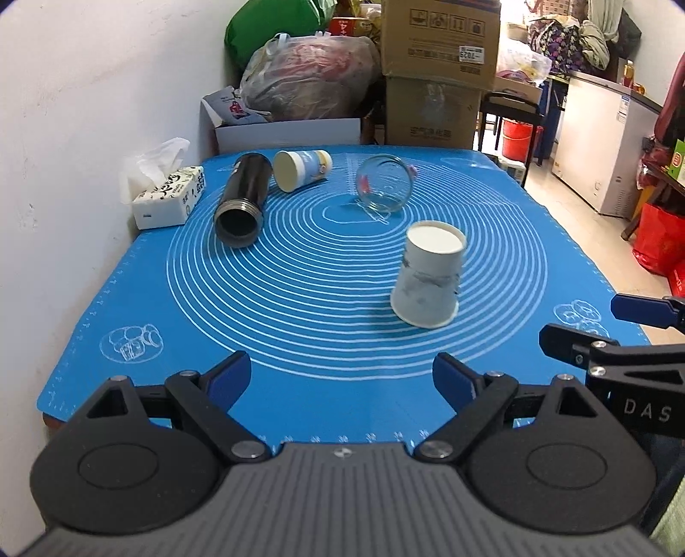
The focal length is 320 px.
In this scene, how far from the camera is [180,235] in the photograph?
16.73 inches

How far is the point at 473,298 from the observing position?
0.318 metres

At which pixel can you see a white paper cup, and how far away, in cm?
(428, 279), 26.3 cm

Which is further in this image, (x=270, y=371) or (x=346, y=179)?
(x=346, y=179)

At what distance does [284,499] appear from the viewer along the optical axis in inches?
1.80

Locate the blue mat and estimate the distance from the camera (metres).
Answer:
(300, 300), 0.322 metres

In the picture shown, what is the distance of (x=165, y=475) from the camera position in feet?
0.151

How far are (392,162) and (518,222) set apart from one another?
0.220 meters

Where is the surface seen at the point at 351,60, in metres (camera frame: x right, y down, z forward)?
(0.016, -0.564, 0.689)

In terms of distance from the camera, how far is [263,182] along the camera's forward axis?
438 millimetres

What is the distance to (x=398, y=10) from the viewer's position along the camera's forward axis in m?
0.494

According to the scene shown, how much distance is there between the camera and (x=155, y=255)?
387 mm

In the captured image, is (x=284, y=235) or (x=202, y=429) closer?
(x=202, y=429)

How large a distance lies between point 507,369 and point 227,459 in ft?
0.846

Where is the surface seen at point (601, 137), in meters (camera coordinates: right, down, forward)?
(1.603, -0.887, 1.369)

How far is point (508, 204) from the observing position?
48.8 centimetres

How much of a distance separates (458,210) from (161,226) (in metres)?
0.465

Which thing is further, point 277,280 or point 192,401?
point 277,280

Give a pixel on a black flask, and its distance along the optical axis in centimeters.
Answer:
(244,202), 36.5 centimeters

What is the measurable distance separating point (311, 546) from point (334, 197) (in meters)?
0.496

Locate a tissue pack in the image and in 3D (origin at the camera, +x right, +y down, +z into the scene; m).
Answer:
(169, 195), at (-0.262, -0.125, 0.416)
